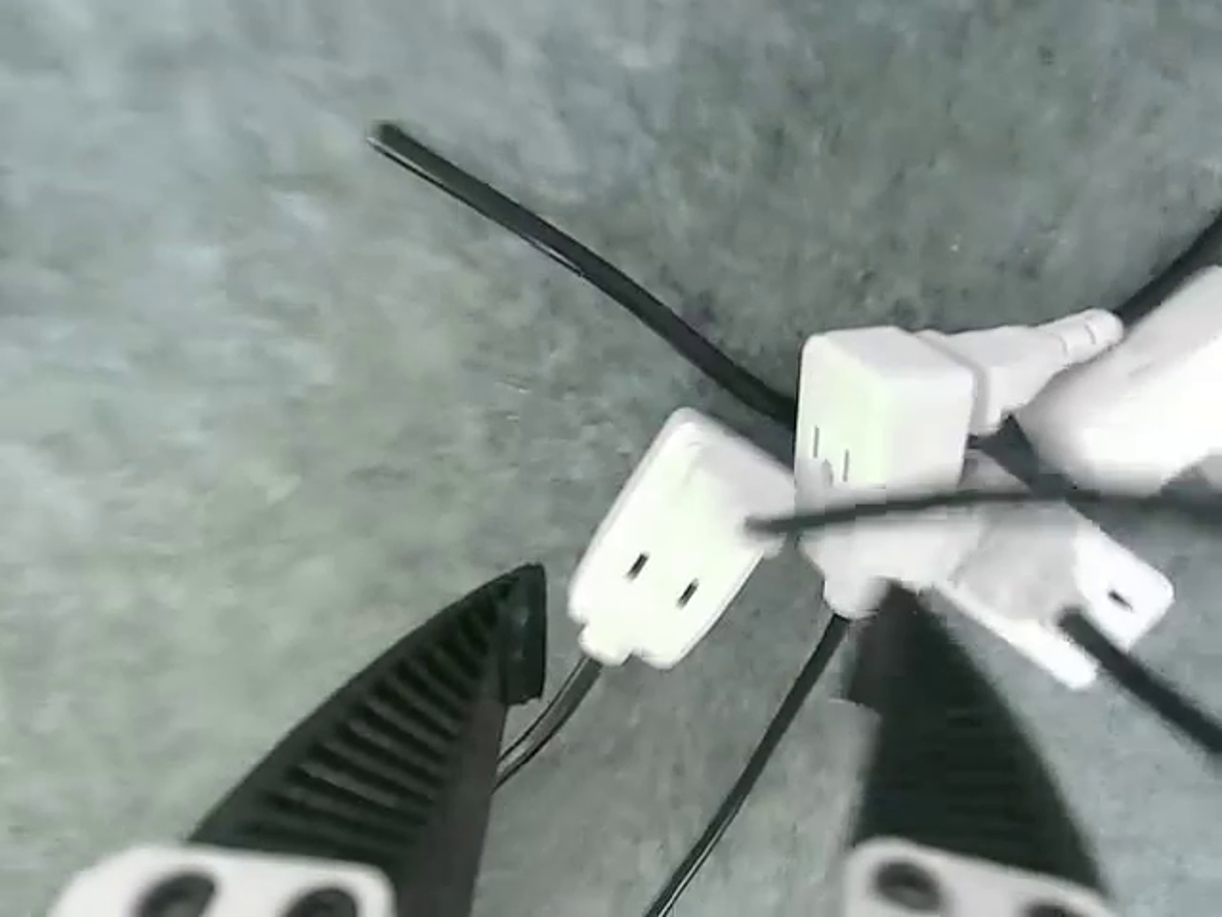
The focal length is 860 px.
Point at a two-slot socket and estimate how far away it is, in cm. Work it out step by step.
Location: (667, 545)
Endpoints: (602, 664), (749, 443)
Apparent size = sqrt((749 - 602)^2 + (664 - 443)^2) = 265 px
Real size: about 5.8 cm
Depth = focal length * real size / apparent size = 860 * 5.8 / 265 = 18.8 cm
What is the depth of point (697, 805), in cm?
21.9
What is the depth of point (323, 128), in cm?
16.4
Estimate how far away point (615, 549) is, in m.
0.176
